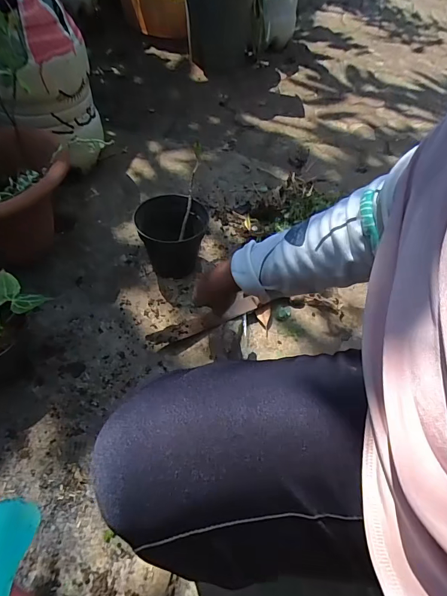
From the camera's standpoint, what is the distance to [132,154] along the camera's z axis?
1039mm

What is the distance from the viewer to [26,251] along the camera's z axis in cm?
72.5

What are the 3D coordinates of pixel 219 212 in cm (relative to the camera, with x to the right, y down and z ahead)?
(-0.9, -21.3, 91.4)

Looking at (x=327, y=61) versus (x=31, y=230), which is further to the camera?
(x=327, y=61)

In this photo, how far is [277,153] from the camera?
1209mm

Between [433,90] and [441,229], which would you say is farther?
[433,90]

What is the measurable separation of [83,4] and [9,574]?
190.8 centimetres

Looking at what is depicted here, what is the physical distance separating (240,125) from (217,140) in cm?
14.8

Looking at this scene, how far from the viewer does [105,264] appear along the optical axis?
772mm

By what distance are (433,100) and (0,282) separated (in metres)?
1.726

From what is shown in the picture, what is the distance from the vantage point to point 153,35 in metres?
1.681

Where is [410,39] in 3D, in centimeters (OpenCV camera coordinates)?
(104.4, -144.0, 204.5)

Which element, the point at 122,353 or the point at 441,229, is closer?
the point at 441,229

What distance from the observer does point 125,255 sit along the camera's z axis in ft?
2.607

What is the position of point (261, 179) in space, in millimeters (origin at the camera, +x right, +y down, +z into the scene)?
(106, -326, 1009)

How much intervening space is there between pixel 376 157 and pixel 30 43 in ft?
3.340

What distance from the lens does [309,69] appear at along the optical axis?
1607mm

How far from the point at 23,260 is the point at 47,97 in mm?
335

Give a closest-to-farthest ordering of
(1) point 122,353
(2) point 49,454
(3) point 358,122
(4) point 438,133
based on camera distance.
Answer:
(4) point 438,133 → (2) point 49,454 → (1) point 122,353 → (3) point 358,122

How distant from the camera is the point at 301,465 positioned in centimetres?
24.5

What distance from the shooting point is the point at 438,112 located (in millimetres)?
1452

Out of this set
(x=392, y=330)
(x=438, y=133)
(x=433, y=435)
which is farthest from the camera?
(x=438, y=133)
